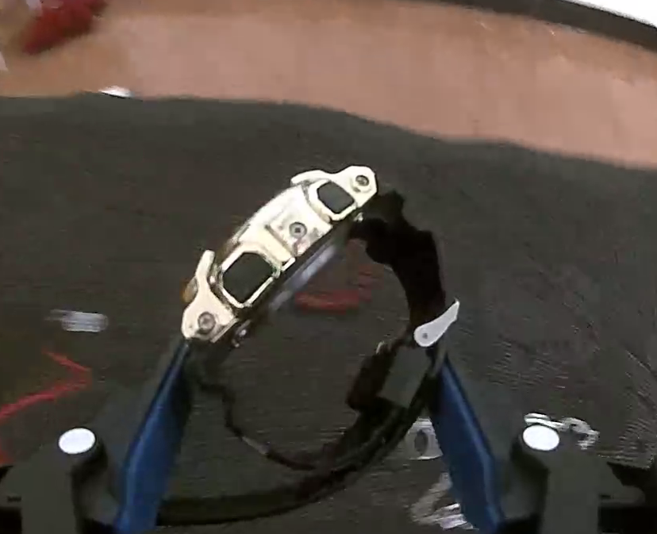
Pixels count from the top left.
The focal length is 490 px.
Operator: Q: distance between the spot at <509, 200> and the gold-faced watch near <281, 254>?
Robot: 10.3 inches
Operator: Tell which is farther away: the spot at <305, 325> or the gold-faced watch near <281, 254>.
Robot: the spot at <305, 325>
Operator: distance from camera to the spot at <464, 217>?
Robot: 12.2 inches
